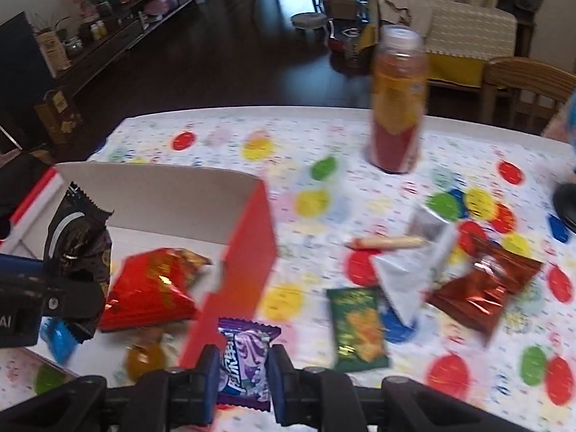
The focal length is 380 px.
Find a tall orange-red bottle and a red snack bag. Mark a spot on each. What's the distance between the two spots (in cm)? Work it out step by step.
Tall orange-red bottle: pixel (399, 66), depth ~ 35.2 cm
Red snack bag: pixel (148, 293), depth ~ 33.7 cm
Offset in the image plane ~ 35.1 cm
Depth offset = 35.2 - 33.7 = 1.5 cm
Total distance = sqrt(offset in the image plane**2 + depth offset**2) = sqrt(35.1**2 + 1.5**2) = 35.1 cm
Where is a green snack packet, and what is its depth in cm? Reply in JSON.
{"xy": [353, 307], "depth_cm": 34.7}
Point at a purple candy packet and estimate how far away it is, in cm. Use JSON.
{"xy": [242, 374], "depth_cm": 13.9}
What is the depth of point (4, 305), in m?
0.106
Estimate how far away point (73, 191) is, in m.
0.195
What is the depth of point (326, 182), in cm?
46.6
